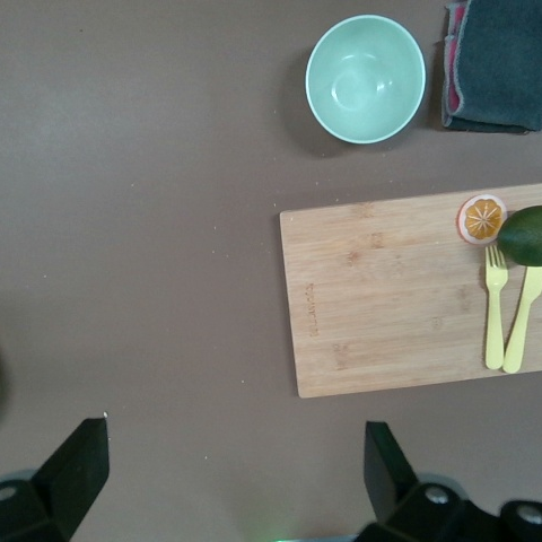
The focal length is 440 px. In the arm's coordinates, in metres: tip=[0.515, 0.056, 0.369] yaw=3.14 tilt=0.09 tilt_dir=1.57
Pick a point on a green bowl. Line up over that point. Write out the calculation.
Green bowl: at (365, 68)
Spot straight below the gripper: (256, 258)
Error right in the picture ≈ 0.120 m
Error up in the picture ≈ 0.209 m
Picture right, in the arm's axes = (cos(yaw), sin(yaw)) = (cos(3.14), sin(3.14)) = (-1.000, 0.002)
Picture up, in the arm's axes = (-sin(yaw), cos(yaw)) = (-0.002, -1.000)
Move = error right · picture right + error up · picture up = 0.120 · (-1.000, 0.002) + 0.209 · (-0.002, -1.000) = (-0.120, -0.209) m
New position = tip + move = (0.515, 0.056) + (-0.120, -0.209) = (0.395, -0.153) m
Length of the move = √((-0.120)² + (-0.209)²) = 0.241 m
Lined up before moving (within 0.02 m)? 0.241 ≥ 0.02, so no
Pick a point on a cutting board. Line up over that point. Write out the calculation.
Cutting board: at (387, 293)
Spot straight below the gripper: (256, 258)
Error right in the picture ≈ 0.156 m
Error up in the picture ≈ -0.042 m
Picture right, in the arm's axes = (cos(yaw), sin(yaw)) = (cos(3.14), sin(3.14)) = (-1.000, 0.002)
Picture up, in the arm's axes = (-sin(yaw), cos(yaw)) = (-0.002, -1.000)
Move = error right · picture right + error up · picture up = 0.156 · (-1.000, 0.002) + (-0.042) · (-0.002, -1.000) = (-0.156, 0.042) m
New position = tip + move = (0.515, 0.056) + (-0.156, 0.042) = (0.359, 0.098) m
Length of the move = √((-0.156)² + 0.042²) = 0.162 m
Lined up before moving (within 0.02 m)? 0.162 ≥ 0.02, so no
